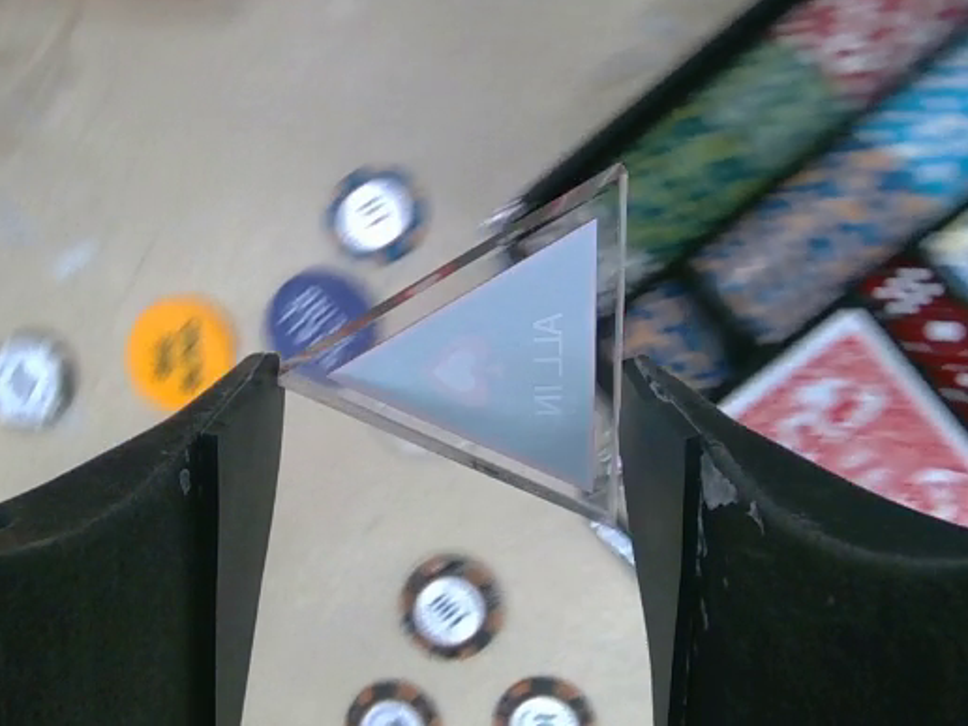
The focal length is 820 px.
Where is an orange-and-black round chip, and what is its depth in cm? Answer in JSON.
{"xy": [454, 614], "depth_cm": 32.2}
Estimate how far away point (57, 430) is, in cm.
35.7
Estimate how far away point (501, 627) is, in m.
0.324
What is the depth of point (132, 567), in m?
0.077
